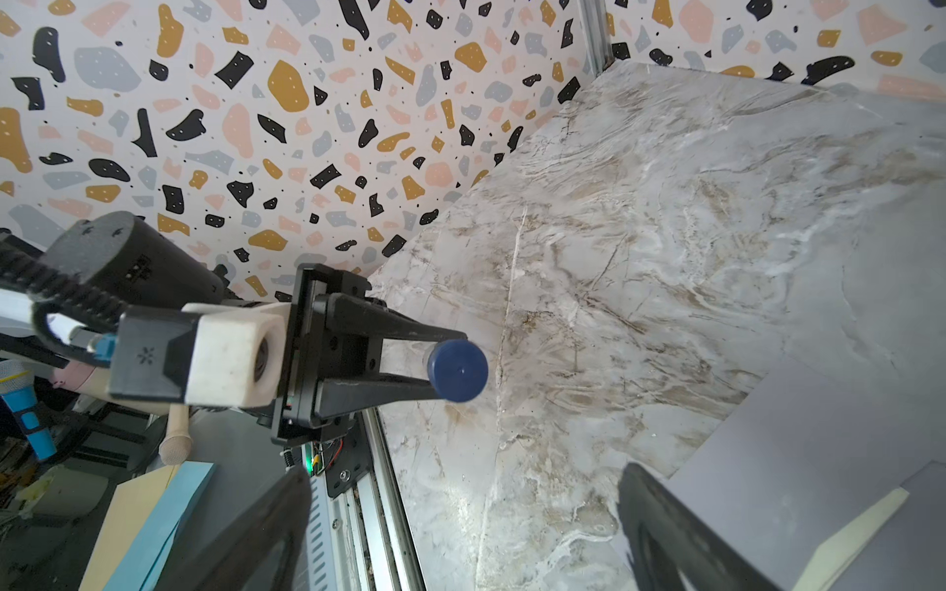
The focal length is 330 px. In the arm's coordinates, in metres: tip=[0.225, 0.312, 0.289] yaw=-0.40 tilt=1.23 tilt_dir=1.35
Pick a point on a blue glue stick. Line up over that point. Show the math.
Blue glue stick: pixel (457, 371)
Going straight down, the gripper lands at: (611, 559)
Offset right in the image ≈ -0.012 m
Offset up in the image ≈ 0.045 m
Image right, in the arm's axes = (cos(yaw), sin(yaw)) = (cos(-0.40), sin(-0.40)) = (0.921, -0.389)
Image up, in the arm's axes = (-sin(yaw), cos(yaw)) = (0.389, 0.921)
Move = offset right × image right + offset up × image up = -0.012 × (0.921, -0.389) + 0.045 × (0.389, 0.921) = (0.006, 0.046) m
Goal = tip + move = (0.225, 0.312) + (0.006, 0.046) = (0.231, 0.358) m
Length of the move = √(0.006² + 0.046²) = 0.046 m
Lined up before moving (within 0.02 m)? 0.046 ≥ 0.02, so no
